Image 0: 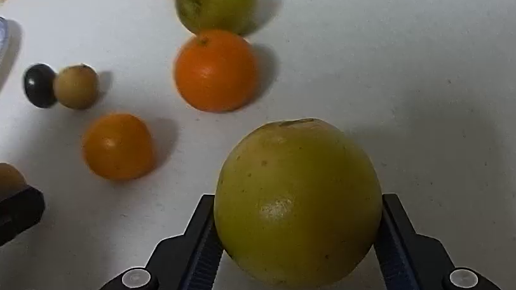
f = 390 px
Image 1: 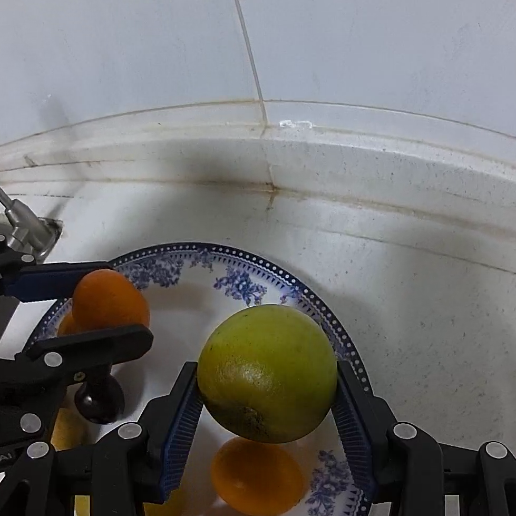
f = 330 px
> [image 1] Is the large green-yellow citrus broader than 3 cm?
Yes
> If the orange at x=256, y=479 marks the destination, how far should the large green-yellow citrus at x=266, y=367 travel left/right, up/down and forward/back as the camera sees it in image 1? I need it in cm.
Left: 0.3 cm, down: 4.8 cm, forward: 1.3 cm
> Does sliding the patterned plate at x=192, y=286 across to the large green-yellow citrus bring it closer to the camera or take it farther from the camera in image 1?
Closer
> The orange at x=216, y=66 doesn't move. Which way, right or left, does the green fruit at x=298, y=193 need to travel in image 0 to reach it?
Left
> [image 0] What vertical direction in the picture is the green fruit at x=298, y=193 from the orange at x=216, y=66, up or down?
Down
